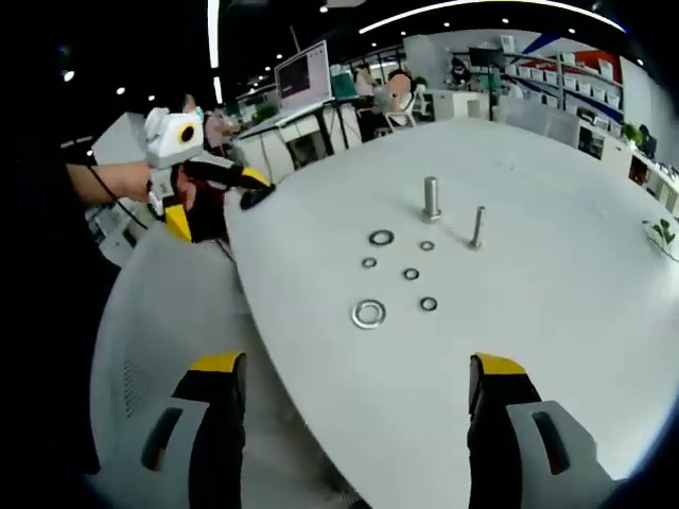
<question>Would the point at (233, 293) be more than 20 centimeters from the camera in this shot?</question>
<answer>Yep</answer>
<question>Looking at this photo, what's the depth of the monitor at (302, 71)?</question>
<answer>Around 63.3 centimeters</answer>
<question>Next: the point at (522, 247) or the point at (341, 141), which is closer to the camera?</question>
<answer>The point at (522, 247)</answer>
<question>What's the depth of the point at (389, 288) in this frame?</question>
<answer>Around 24.3 centimeters</answer>
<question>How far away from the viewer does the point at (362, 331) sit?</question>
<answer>Around 21.3 centimeters</answer>
